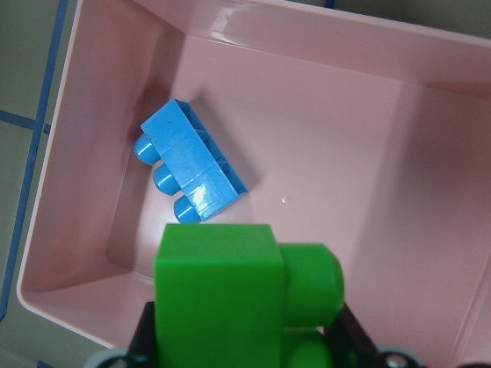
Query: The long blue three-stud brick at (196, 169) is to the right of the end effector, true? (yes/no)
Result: no
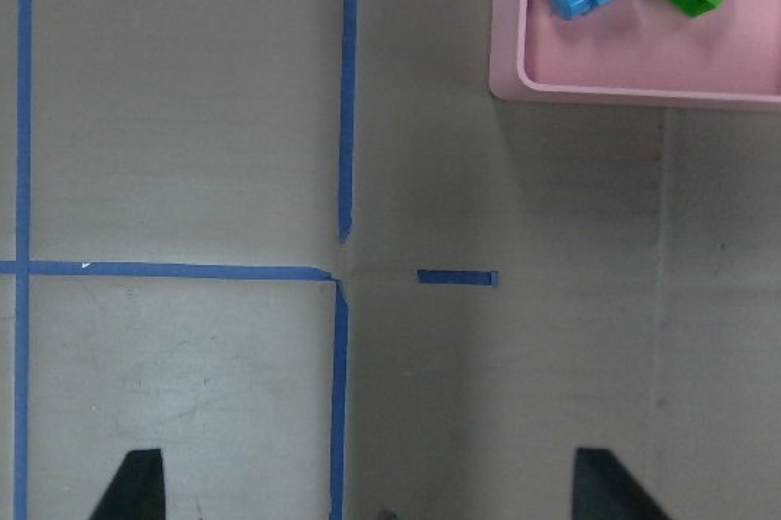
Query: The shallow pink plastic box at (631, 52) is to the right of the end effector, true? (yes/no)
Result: yes
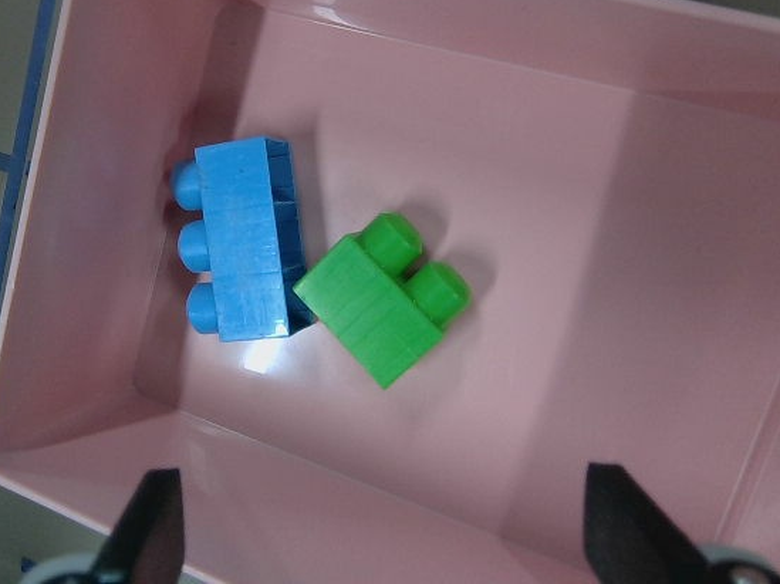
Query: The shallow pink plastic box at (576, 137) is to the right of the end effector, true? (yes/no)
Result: yes
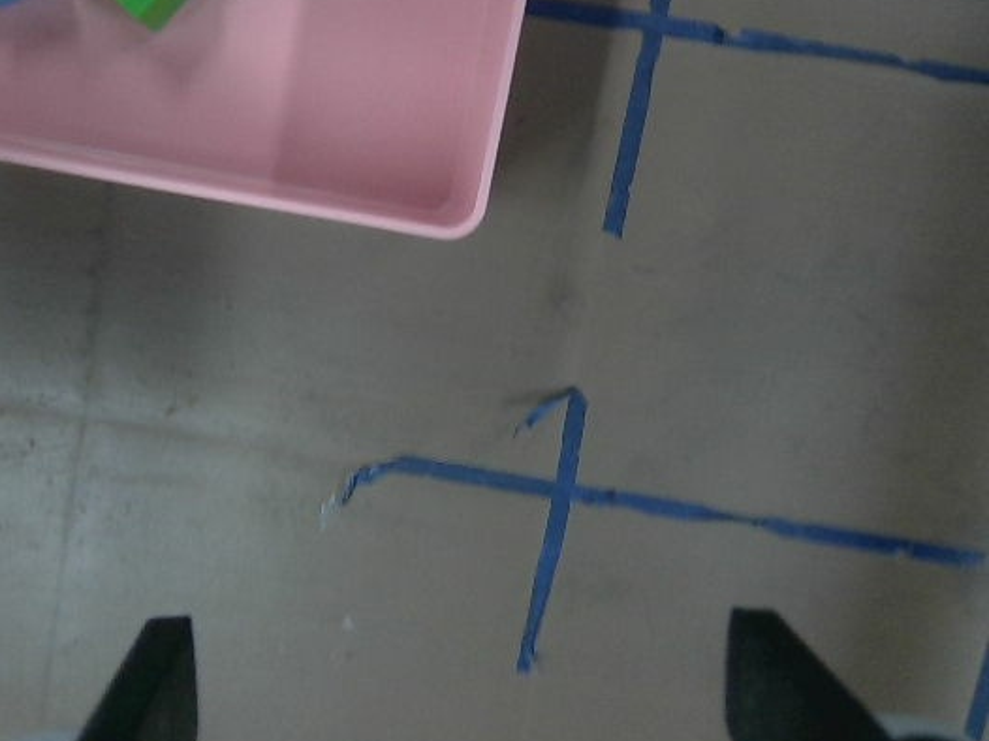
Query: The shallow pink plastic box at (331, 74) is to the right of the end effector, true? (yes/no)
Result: no
